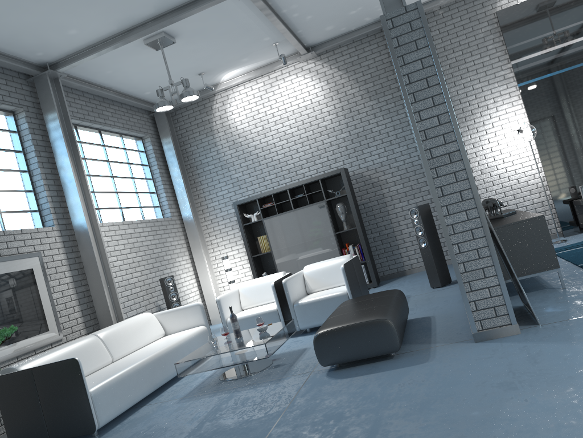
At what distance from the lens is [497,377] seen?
114 inches

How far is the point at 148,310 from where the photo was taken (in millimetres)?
7371

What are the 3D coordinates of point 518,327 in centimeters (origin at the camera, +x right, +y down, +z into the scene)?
(161, 76, 358)

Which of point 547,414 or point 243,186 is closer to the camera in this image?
point 547,414

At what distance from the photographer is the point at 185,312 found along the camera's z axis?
6.10 meters

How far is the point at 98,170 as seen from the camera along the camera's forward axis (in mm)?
7499

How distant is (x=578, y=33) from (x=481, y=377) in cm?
634

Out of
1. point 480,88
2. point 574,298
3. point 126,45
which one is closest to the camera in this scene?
point 574,298

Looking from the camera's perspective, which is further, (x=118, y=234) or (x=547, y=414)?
(x=118, y=234)

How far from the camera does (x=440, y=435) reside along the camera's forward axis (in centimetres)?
240

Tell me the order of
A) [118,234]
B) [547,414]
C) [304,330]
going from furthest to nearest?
[118,234], [304,330], [547,414]

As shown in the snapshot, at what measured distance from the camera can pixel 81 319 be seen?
6.06 meters

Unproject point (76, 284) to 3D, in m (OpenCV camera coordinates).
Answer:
(-2.61, 0.79, 6.14)

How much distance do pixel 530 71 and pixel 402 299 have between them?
15.6 ft

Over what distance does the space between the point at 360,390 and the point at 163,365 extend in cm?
240

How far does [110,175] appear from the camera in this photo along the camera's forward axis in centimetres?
776

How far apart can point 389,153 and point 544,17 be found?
2.93 meters

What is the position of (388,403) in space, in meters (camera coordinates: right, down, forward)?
(0.57, 1.09, 2.98)

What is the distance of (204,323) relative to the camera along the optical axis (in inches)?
238

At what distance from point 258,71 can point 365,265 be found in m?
3.70

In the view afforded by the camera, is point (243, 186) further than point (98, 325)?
Yes

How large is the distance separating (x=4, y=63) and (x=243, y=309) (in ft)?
13.2

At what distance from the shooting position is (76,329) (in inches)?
233
